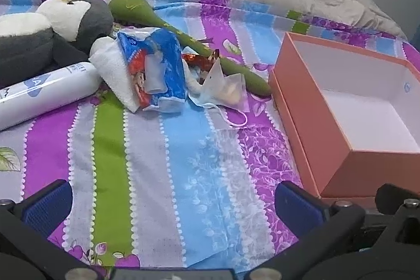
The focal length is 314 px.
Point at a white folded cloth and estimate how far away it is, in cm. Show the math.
Position in the image: (112, 66)
Edge pixels: (104, 81), (127, 70)
Span in the image = √((127 - 104)² + (81 - 70)²) = 25 px
Physical span ≈ 4.2 cm
Depth = focal length × physical span / span in the image = 314 × 4.2 / 25 = 52.8 cm
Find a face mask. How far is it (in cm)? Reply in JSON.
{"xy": [217, 95], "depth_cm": 52.8}
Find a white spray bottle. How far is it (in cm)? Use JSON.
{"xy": [36, 96], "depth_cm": 44.6}
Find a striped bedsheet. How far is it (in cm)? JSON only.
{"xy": [158, 165], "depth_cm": 42.5}
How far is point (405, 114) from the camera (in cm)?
57.1
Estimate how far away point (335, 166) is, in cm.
34.7
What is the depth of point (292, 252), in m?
0.066
